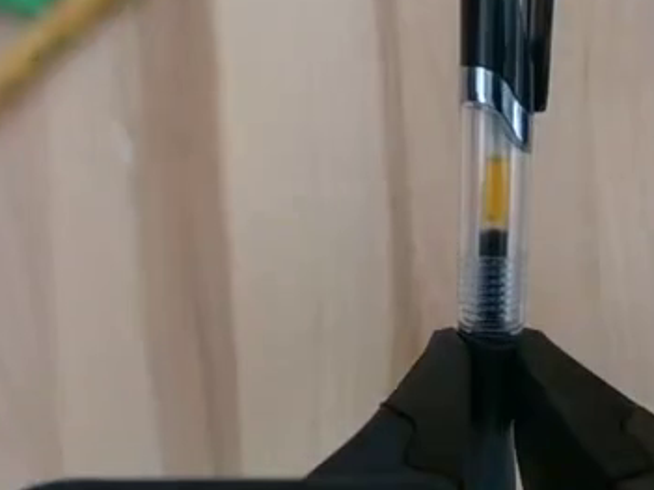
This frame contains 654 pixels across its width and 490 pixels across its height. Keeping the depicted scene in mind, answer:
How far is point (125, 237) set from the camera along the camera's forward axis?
0.16m

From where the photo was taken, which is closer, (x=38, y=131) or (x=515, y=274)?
(x=515, y=274)

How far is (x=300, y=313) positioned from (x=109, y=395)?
0.05 metres

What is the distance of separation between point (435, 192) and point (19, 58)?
0.361 ft

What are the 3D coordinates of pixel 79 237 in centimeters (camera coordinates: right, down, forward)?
(-6.1, -0.2, 16.2)

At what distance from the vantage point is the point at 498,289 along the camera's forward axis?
0.286 feet

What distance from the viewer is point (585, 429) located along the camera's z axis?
0.06m

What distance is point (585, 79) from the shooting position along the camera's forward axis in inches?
5.59

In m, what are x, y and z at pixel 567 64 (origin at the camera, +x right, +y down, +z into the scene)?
(0.060, -0.045, 0.143)

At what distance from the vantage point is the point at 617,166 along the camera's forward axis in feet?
0.46

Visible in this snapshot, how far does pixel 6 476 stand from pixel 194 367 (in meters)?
0.06

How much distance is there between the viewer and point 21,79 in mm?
166

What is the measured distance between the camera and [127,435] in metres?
0.16

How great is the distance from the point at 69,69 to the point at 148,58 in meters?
0.02

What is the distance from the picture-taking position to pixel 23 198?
16.5 cm

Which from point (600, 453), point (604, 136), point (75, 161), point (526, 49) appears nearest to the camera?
point (600, 453)

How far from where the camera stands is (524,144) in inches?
3.23

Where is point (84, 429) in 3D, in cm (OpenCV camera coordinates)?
(-5.9, 4.6, 16.1)

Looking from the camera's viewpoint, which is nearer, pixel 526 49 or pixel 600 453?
pixel 600 453

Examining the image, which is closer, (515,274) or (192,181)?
(515,274)

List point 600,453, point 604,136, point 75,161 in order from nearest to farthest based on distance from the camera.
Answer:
point 600,453
point 604,136
point 75,161

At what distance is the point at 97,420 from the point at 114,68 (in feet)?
0.29

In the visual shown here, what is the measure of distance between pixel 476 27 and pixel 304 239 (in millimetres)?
82
